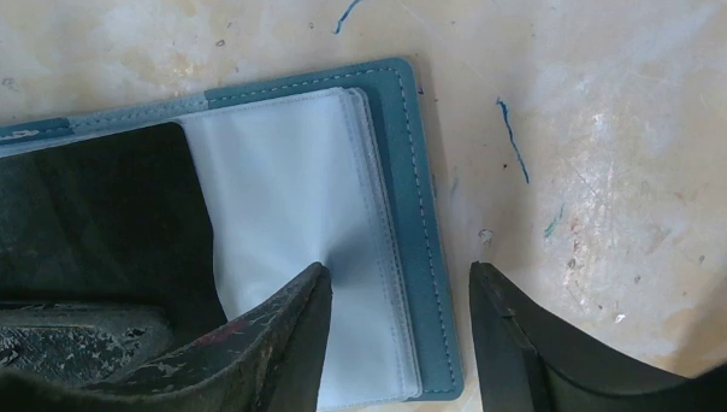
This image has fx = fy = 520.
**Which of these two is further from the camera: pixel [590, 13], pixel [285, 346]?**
Pixel [590, 13], by depth.

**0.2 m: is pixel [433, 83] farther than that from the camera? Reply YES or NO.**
NO

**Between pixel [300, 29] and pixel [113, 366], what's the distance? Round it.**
Approximately 0.11 m.

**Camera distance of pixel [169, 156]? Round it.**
About 0.15 m from the camera.

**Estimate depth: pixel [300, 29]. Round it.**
Roughly 0.14 m from the viewpoint.

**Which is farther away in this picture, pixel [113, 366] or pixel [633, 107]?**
Pixel [113, 366] is further away.

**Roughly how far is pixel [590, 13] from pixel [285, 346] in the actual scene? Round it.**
roughly 0.11 m

